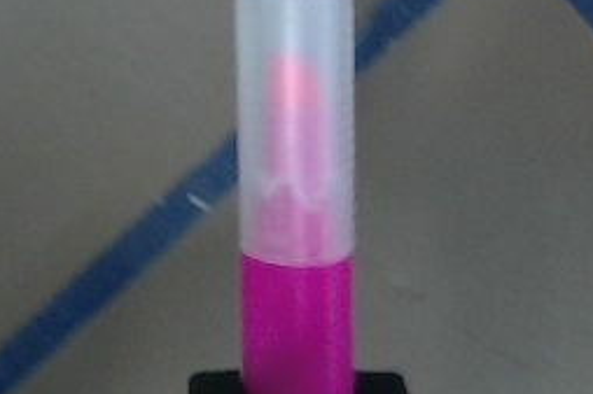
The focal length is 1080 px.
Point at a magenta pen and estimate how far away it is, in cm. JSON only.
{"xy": [295, 47], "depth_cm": 14.5}
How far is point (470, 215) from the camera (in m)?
0.242
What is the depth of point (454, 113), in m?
0.237
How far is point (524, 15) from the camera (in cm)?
23.3
